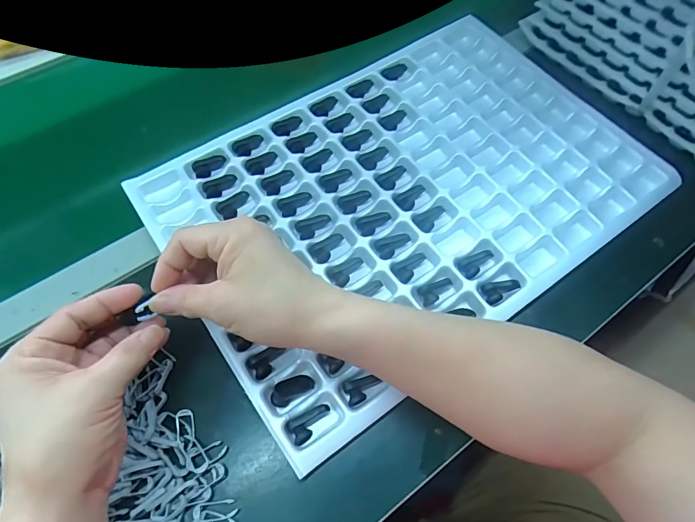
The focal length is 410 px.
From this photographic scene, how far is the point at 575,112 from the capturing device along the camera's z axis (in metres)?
0.465

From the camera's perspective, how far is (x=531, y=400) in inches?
10.48

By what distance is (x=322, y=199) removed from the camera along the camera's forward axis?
40.9 cm

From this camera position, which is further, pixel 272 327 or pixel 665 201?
pixel 665 201

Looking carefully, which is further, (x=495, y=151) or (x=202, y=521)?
(x=495, y=151)

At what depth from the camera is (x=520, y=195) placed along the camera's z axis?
1.377 ft

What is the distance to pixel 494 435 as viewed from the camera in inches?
11.56

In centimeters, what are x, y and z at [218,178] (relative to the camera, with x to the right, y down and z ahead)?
(-13.1, -8.3, 41.9)

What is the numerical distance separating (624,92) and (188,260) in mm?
500

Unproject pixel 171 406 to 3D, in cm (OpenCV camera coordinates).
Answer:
(-14.5, 11.9, 32.7)

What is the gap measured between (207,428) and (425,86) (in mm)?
434

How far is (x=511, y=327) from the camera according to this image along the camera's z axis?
299mm

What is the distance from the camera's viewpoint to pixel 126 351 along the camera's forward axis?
0.268 meters

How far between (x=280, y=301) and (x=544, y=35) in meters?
0.491

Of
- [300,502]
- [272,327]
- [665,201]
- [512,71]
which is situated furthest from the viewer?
[512,71]

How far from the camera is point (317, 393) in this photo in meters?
0.323

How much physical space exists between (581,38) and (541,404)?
43.8cm

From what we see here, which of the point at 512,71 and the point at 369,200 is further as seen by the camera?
the point at 512,71

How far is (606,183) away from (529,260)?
12.2 cm

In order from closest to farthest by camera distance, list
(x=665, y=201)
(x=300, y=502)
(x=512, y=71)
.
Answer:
(x=300, y=502)
(x=665, y=201)
(x=512, y=71)

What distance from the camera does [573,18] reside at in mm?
483

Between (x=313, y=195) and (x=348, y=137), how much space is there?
80 millimetres

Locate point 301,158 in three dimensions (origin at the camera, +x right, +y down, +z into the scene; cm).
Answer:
(-4.8, -10.6, 43.2)
